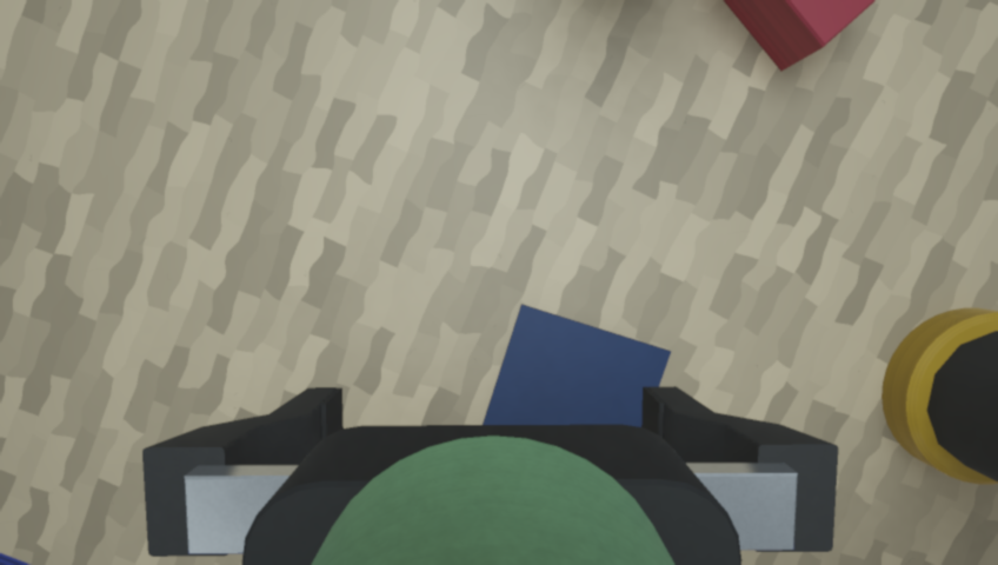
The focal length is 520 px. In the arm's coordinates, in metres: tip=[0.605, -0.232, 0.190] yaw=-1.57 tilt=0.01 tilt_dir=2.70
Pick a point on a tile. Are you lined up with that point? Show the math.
Tile: pixel (572, 374)
Going straight down, the gripper lands at: (493, 346)
Error right in the picture: about 0.042 m
Error up in the picture: about -0.015 m
Picture right, in the arm's axes = (cos(yaw), sin(yaw)) = (cos(-1.57), sin(-1.57)) = (0.001, -1.000)
Picture up, in the arm's axes = (-sin(yaw), cos(yaw)) = (1.000, 0.001)
Move = error right * picture right + error up * picture up = 0.042 * (0.001, -1.000) + (-0.015) * (1.000, 0.001) = (-0.015, -0.042) m
Target = tip + move = (0.605, -0.232) + (-0.015, -0.042) = (0.590, -0.274) m
Distance to move = sqrt((-0.015)^2 + (-0.042)^2) = 0.045 m
Lined up (within 0.02 m)? 0.045 >= 0.02, so no
